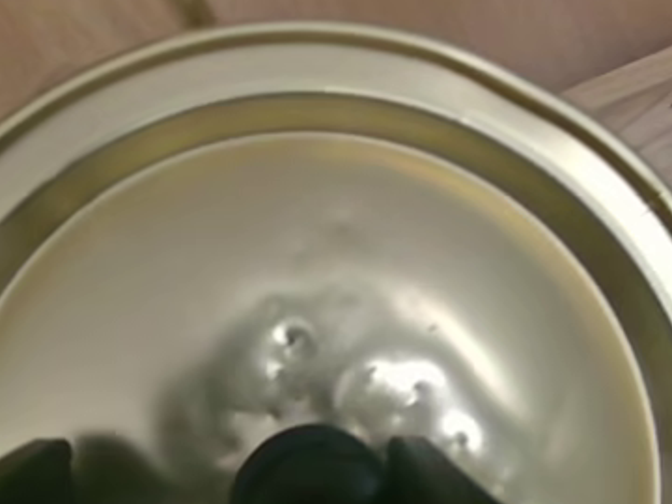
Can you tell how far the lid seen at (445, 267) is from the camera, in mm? 140 mm from the camera.
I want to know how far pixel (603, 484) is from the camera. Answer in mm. Looks like 136 mm.
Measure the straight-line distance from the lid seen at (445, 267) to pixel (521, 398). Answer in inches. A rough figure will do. Roughly 1 in in a straight line.
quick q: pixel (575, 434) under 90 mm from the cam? No.
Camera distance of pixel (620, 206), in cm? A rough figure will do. It's 13 cm away.
